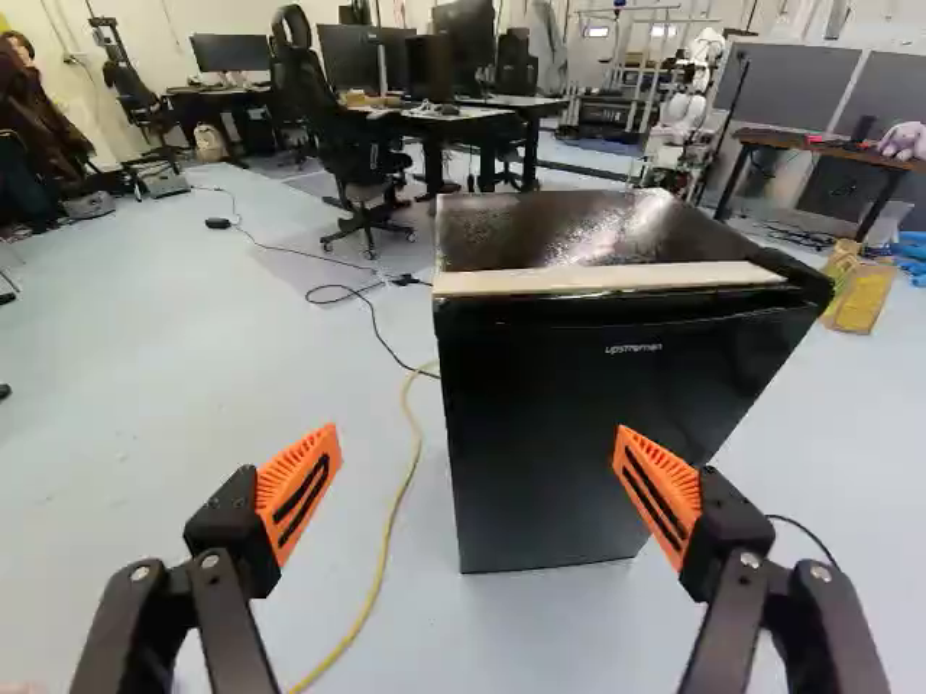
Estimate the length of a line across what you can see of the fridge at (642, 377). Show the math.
Actual span ≈ 45.8 cm
Opposite edges: (441, 385), (777, 372)
Apparent span = sqrt((777 - 441)^2 + (385 - 372)^2) = 336 px
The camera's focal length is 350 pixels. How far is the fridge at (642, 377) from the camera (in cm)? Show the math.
Distance = focal length * actual span / apparent span = 350 * 45.8 / 336 = 47.7 cm
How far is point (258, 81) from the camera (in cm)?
406.1
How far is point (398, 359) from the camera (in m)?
1.527
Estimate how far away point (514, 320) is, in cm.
39.2
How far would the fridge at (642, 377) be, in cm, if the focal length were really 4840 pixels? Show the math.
Distance = focal length * actual span / apparent span = 4840 * 45.8 / 336 = 659.7 cm
